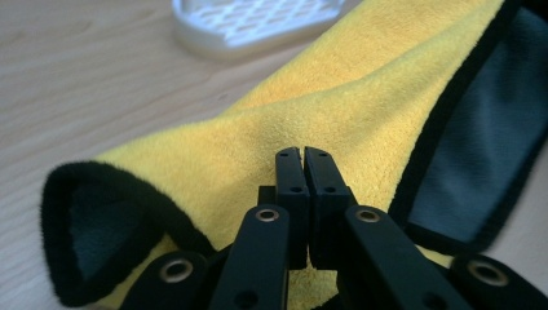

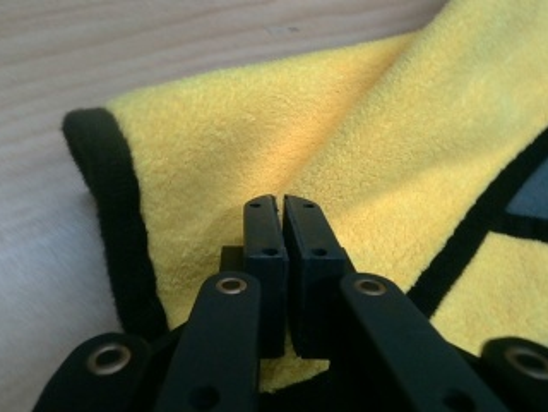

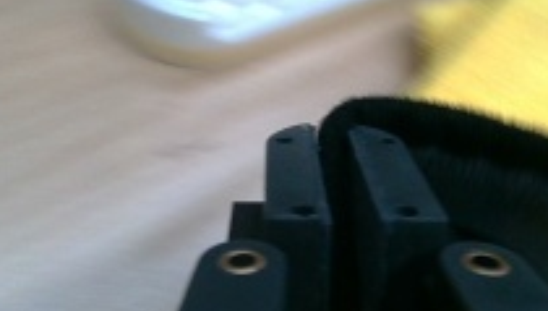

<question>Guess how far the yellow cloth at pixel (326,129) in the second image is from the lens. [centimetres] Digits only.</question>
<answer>13.9</answer>
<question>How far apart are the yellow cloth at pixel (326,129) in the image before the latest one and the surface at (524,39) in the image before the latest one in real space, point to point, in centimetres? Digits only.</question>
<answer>13.2</answer>
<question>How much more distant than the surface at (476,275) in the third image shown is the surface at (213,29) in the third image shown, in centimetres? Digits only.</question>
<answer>14.1</answer>
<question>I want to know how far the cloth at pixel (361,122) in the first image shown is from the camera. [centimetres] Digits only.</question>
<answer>13.0</answer>
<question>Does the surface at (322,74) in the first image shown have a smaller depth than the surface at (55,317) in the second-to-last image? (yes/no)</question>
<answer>No</answer>
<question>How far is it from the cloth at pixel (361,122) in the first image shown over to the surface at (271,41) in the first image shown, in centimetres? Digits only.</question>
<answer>13.5</answer>
